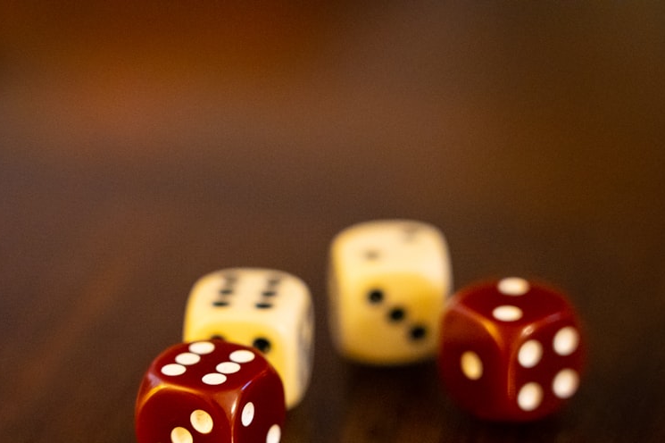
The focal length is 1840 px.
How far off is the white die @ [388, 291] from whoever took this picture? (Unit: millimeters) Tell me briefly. Seen from the camera, the white die @ [388, 291] lies at a depth of 257mm.
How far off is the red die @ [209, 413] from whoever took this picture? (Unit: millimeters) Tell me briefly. Seen from the camera, the red die @ [209, 413] lies at a depth of 225mm.
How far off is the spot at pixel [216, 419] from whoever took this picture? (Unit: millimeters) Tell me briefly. Seen from the camera, the spot at pixel [216, 419] lies at a depth of 225mm.
